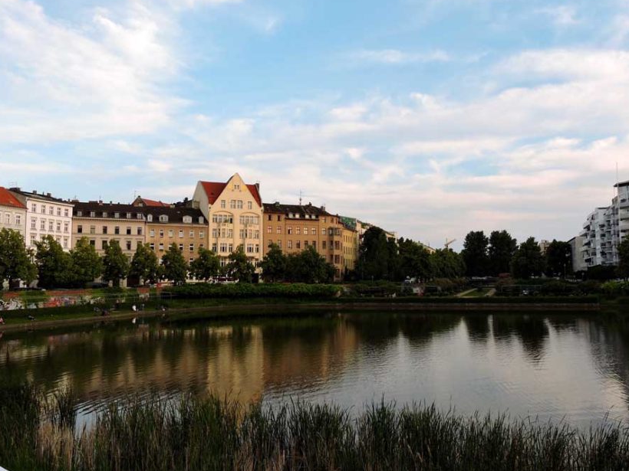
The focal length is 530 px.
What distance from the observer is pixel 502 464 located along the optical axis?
12.5 meters

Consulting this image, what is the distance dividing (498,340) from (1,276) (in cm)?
6014

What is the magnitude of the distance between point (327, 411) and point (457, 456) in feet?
14.0

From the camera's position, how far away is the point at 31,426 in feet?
55.4

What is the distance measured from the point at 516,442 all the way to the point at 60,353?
38.8 m

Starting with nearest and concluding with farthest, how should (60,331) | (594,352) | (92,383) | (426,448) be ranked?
(426,448)
(92,383)
(594,352)
(60,331)

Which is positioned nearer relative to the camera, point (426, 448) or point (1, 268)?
point (426, 448)

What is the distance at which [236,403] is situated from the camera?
61.5 ft

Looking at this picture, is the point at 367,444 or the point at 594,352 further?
the point at 594,352

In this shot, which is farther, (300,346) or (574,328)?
(574,328)

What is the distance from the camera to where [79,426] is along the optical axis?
21603 millimetres

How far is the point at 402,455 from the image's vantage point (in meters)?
13.2

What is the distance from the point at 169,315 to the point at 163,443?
62.8 meters

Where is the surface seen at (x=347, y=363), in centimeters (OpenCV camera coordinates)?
(238, 907, 3742)

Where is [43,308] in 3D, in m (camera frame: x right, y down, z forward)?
(-30.59, 8.27, 61.42)

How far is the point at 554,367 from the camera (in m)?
35.1

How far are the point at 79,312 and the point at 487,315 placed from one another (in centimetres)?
5430

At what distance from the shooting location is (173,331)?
58.2 metres

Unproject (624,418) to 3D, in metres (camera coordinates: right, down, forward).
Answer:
(13.43, 7.94, 22.40)

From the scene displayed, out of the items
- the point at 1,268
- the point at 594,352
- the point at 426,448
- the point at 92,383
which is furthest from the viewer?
the point at 1,268

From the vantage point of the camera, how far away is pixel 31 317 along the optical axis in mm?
58666

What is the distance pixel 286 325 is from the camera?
65859 mm

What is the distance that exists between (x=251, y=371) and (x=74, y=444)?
814 inches
